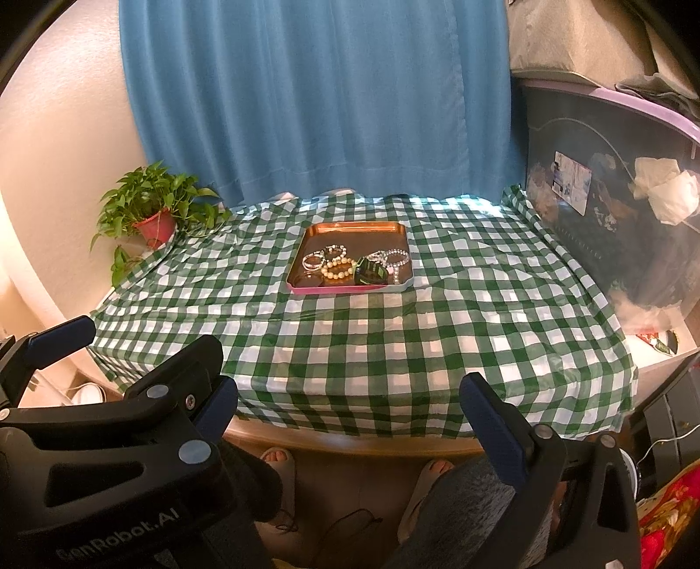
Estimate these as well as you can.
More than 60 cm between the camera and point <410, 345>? Nope.
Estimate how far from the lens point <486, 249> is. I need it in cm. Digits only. 56.0
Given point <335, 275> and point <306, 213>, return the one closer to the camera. point <335, 275>
